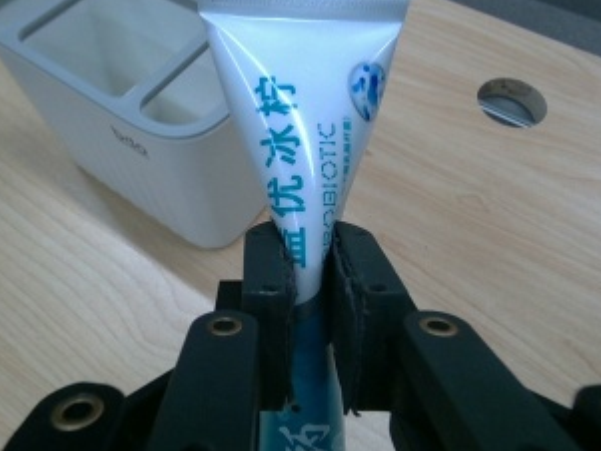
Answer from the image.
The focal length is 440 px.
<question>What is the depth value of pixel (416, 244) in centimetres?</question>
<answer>27.2cm</answer>
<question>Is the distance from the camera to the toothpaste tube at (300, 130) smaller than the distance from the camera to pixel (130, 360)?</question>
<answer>yes</answer>
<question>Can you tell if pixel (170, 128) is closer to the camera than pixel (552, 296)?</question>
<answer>yes</answer>
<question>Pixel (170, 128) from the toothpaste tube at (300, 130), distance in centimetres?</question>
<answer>9.8cm</answer>
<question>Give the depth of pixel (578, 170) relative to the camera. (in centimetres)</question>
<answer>30.6cm</answer>
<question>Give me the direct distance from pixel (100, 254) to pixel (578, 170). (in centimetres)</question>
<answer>31.8cm</answer>
